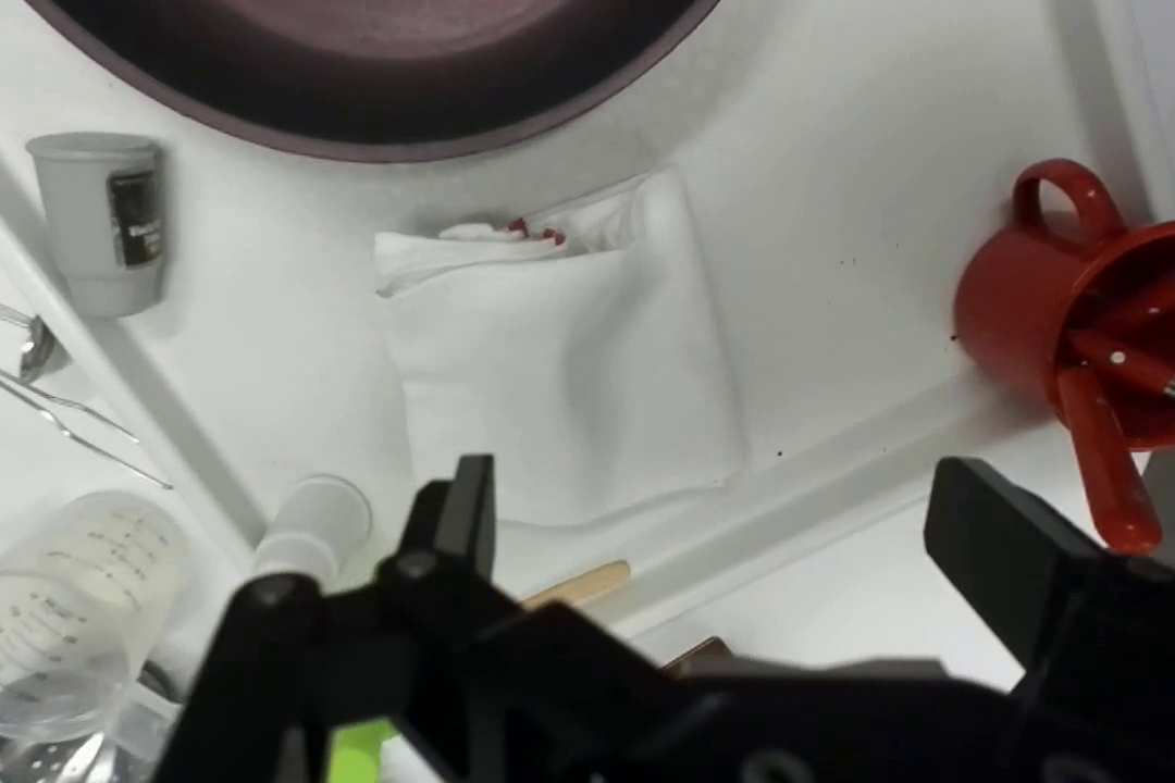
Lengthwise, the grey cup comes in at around 2.9in.
